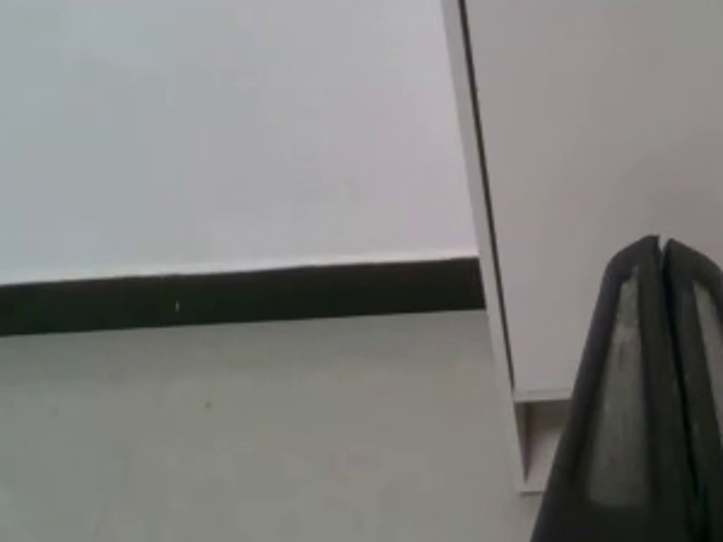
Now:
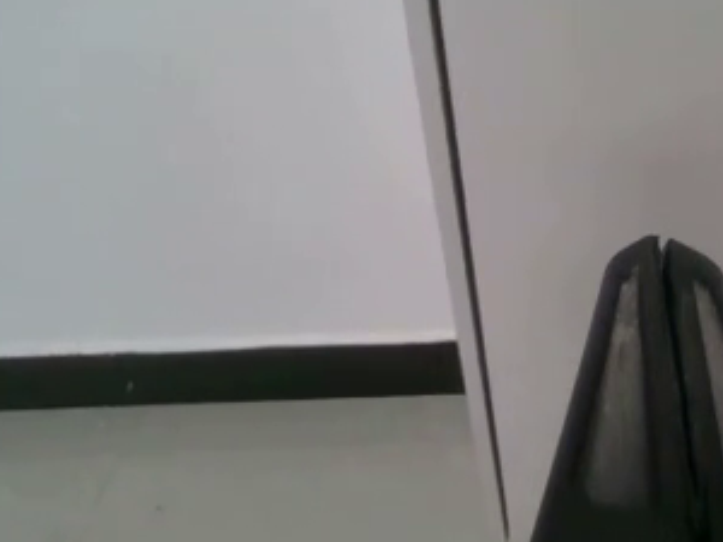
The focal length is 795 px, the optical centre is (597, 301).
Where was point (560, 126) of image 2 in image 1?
[554, 0]
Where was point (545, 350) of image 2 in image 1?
[547, 197]
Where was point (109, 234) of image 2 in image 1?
[164, 162]
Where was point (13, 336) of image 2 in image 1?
[77, 260]
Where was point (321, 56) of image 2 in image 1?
out of view
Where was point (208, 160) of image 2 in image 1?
[252, 91]
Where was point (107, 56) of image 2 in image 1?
out of view
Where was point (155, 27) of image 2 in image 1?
out of view
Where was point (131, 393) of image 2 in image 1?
[179, 313]
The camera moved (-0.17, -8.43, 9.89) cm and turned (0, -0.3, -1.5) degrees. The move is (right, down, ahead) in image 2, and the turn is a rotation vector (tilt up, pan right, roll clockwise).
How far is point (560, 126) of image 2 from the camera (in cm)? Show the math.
In image 1: (554, 0)
Lens distortion: small
Without the rotation = (554, 0) rotated by (0, 0.3, 1.5) degrees = (566, -1)
Parallax in y = -1 - 126 = -127 px
Pixels from centre = -1 - 301 = -302 px
Depth = (focal length · move down - pixels from centre · move ahead) / parallax = (795 · (-8.43) - (-302) · 9.89) / (-127) = (-6701.85 - (-2986.78)) / (-127) = -3715.07 / (-127) = 29.3 cm
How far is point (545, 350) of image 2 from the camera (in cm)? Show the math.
In image 1: (547, 197)
Lens distortion: small
Without the rotation = (547, 197) rotated by (0, 0.3, 1.5) degrees = (554, 196)
Parallax in y = 196 - 350 = -154 px
Pixels from centre = 196 - 301 = -105 px
Depth = (focal length · move down - pixels from centre · move ahead) / parallax = (795 · (-8.43) - (-105) · 9.89) / (-154) = (-6701.85 - (-1038.45)) / (-154) = -5663.4 / (-154) = 36.8 cm
